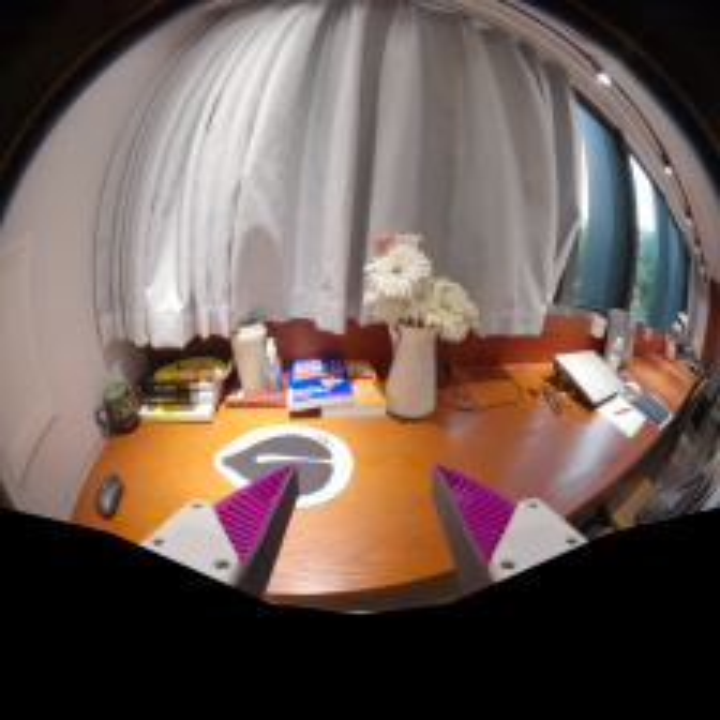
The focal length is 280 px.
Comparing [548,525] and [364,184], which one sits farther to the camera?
[364,184]

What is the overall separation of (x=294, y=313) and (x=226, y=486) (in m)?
0.450

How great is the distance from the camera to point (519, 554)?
62mm

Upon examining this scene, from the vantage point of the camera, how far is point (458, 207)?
64.9 cm

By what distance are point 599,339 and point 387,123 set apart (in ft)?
4.220

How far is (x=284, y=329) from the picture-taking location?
74.1cm

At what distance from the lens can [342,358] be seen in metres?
0.766

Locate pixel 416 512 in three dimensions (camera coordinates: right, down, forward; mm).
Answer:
(90, 247, 398)

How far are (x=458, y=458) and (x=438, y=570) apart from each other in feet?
0.835

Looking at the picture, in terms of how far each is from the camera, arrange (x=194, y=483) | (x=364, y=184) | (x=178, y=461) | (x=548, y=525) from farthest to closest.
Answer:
(x=364, y=184) → (x=178, y=461) → (x=194, y=483) → (x=548, y=525)

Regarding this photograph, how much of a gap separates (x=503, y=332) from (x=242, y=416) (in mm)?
707

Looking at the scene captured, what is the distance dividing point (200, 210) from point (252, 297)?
0.235 m

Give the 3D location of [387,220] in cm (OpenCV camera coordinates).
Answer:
(5.9, -30.6, 56.6)

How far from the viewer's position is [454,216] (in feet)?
2.190

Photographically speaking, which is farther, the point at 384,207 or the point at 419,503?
the point at 384,207

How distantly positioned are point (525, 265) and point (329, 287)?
54.6cm

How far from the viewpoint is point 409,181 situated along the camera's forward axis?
538 millimetres

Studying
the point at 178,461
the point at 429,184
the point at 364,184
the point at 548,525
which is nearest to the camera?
the point at 548,525

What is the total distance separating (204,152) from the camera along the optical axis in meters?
0.366

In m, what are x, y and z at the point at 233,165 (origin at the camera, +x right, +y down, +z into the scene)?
(-0.248, -0.376, 0.405)

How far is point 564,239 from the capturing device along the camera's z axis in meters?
0.716

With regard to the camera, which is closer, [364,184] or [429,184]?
[364,184]

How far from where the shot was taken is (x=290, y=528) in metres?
0.360
